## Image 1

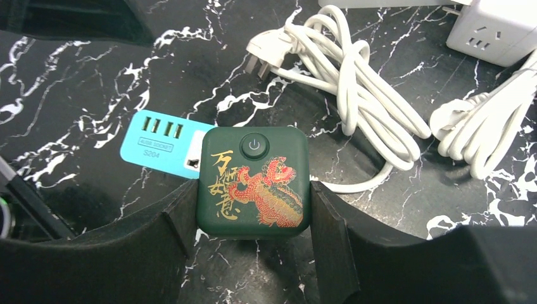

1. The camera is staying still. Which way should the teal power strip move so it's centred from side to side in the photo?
Right
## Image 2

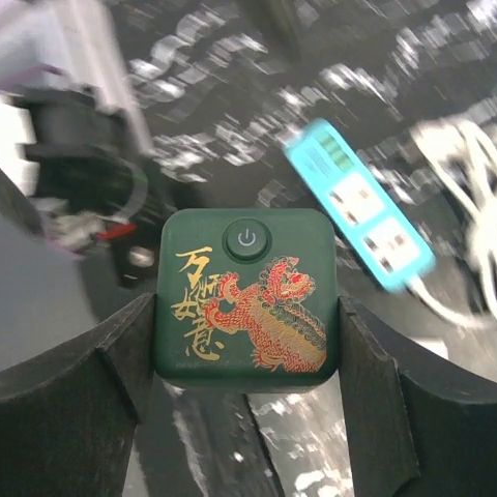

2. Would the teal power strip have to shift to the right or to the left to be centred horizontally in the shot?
Left
